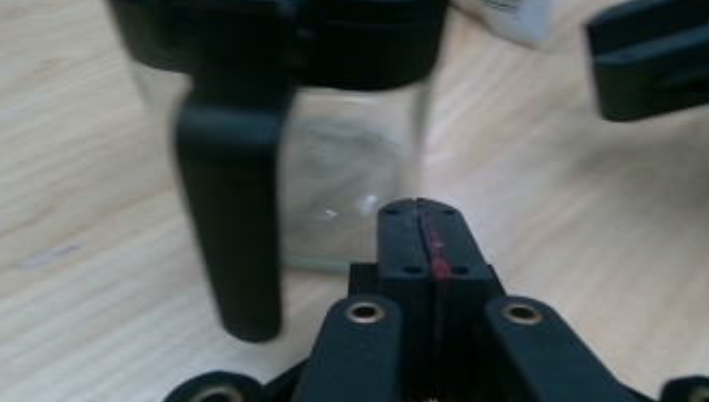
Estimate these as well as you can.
depth at the surface at (490, 218) (metres) = 0.16
the surface at (104, 158) camera distance (metres) = 0.18
depth at the surface at (276, 256) (metres) = 0.10
